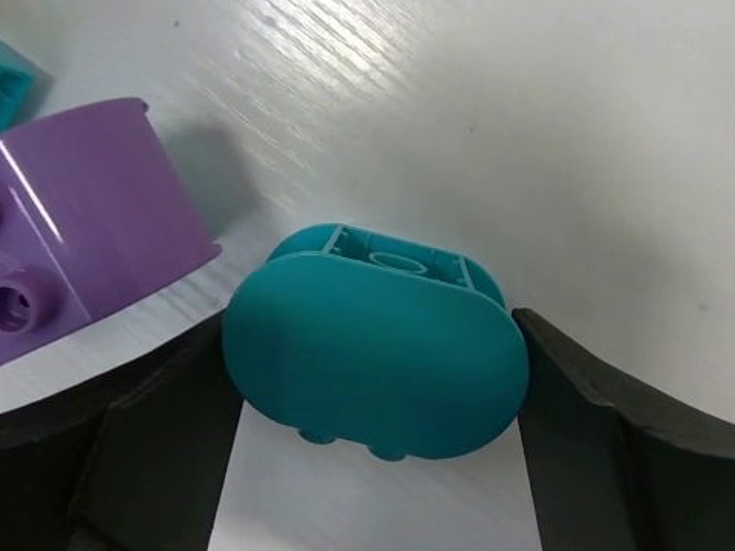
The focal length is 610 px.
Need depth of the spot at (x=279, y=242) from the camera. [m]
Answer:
0.150
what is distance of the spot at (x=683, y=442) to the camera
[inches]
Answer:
2.7
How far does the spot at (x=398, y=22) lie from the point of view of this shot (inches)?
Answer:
5.3
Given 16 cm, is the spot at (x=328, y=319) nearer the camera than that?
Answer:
Yep
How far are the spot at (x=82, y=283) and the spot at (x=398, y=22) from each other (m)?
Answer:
0.087
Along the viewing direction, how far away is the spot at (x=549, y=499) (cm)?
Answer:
11.0
